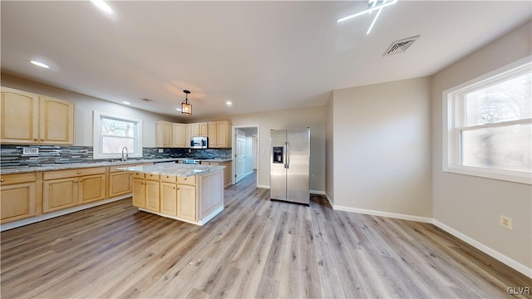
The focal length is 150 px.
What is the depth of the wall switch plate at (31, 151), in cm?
271.1
